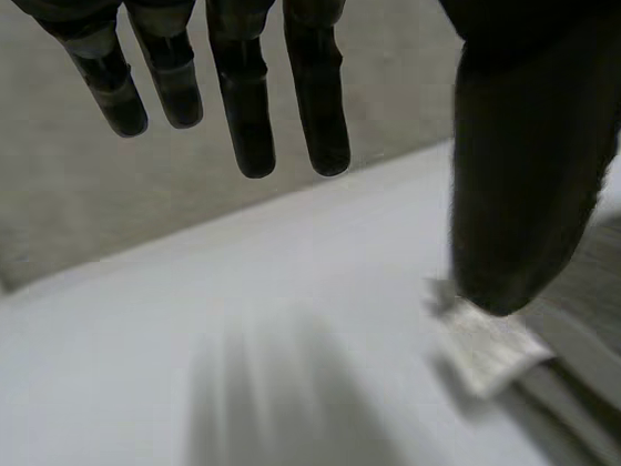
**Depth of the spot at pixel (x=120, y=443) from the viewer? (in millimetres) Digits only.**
263

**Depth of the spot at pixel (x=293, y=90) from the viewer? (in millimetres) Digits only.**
665

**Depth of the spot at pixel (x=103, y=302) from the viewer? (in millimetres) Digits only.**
479

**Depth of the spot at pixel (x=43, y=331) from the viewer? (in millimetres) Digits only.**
445

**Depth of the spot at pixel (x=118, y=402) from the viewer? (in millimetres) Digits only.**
302

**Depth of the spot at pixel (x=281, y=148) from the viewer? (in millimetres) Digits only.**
689

